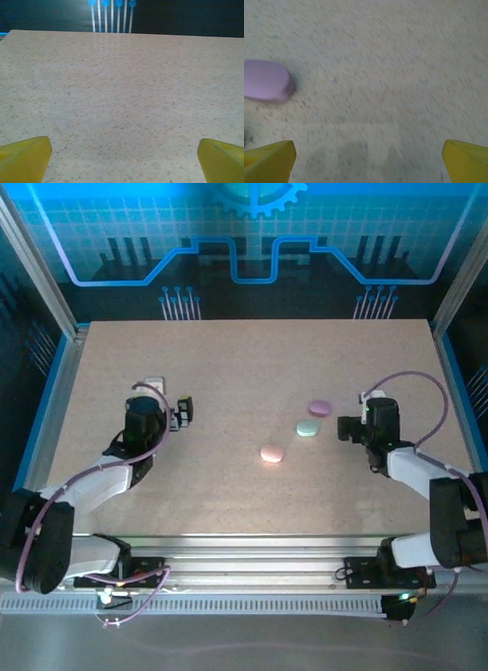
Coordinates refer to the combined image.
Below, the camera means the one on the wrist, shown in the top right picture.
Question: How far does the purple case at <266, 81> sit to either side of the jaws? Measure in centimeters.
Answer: left: 9.7cm

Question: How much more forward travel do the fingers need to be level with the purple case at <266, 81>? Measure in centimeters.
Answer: 6.3cm

